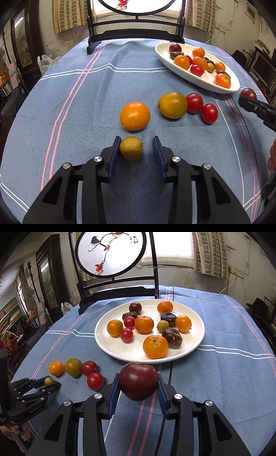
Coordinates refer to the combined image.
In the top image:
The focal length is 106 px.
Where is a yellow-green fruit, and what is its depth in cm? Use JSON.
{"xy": [172, 105], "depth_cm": 12.7}
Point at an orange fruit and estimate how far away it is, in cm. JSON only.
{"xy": [135, 115], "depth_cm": 11.8}
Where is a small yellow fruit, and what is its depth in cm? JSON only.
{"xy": [131, 148], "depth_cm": 10.3}
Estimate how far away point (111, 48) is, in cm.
30.8
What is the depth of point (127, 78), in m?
0.20
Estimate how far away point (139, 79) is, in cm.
19.8
